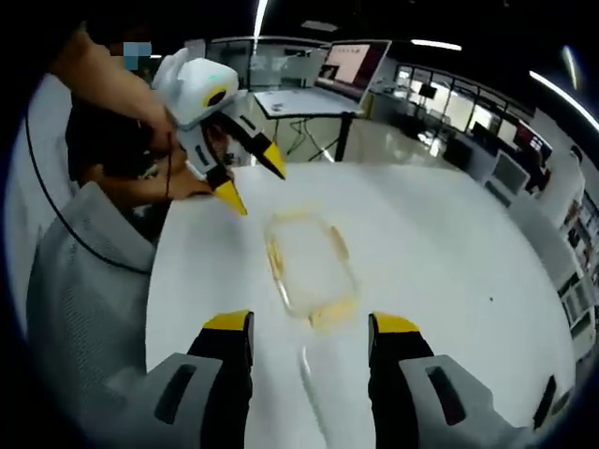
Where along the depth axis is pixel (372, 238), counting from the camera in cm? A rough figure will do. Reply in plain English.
I'd estimate 34 centimeters.
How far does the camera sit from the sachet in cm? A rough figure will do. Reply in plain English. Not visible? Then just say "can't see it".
can't see it
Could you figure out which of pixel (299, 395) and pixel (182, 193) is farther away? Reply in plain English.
Pixel (182, 193), I'd say.
